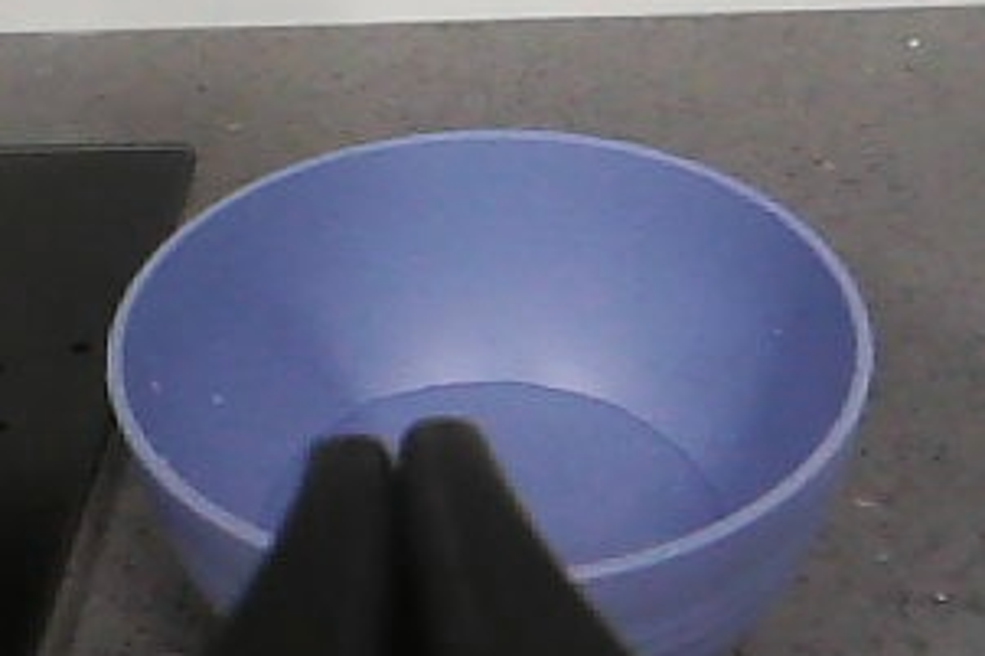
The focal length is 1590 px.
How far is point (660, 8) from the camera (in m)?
0.616
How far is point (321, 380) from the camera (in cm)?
38.9
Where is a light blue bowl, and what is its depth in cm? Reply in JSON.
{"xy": [647, 341], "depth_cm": 38.4}
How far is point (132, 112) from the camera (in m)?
0.555
